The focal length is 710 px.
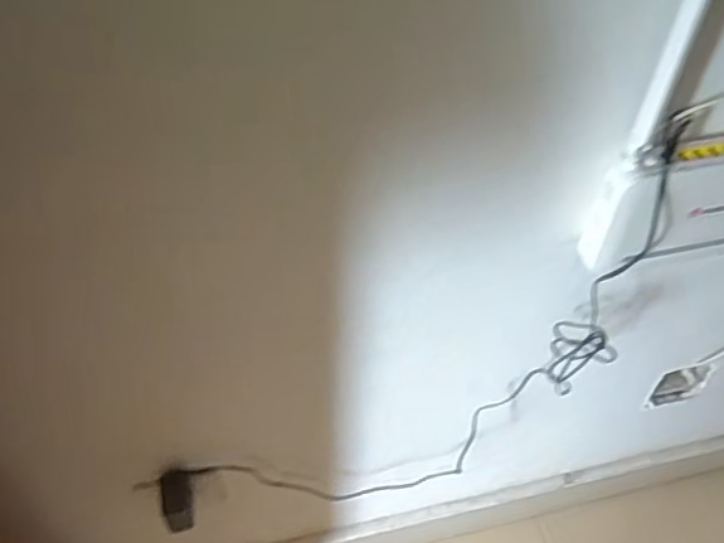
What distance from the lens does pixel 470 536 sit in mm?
1153

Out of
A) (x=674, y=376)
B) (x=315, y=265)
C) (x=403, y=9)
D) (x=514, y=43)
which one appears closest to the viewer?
(x=403, y=9)

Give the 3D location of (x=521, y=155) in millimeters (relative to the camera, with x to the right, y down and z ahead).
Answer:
(124, -90, 542)

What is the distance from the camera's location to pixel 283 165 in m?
0.516

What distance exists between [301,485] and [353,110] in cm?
53.3

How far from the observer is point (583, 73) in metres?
0.488

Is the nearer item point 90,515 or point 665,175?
point 665,175

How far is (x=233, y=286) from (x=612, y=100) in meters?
0.339

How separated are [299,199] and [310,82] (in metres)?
0.116

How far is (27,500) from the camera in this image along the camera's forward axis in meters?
0.772

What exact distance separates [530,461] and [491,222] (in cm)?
54.1

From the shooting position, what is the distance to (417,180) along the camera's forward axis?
0.547m

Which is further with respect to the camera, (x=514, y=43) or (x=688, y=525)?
(x=688, y=525)

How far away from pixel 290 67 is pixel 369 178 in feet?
0.406

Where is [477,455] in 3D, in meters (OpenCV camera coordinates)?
(0.157, 0.246, 0.961)

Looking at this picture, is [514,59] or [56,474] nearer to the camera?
[514,59]

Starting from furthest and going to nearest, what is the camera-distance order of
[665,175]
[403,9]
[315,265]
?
[315,265]
[665,175]
[403,9]

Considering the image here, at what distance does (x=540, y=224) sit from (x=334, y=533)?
0.627 metres

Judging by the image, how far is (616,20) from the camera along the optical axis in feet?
1.497

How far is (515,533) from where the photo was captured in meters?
1.175

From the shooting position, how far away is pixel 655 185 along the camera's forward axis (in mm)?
528

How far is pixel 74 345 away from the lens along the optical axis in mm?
625

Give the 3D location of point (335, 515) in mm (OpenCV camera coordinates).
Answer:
(-35, 344, 1024)
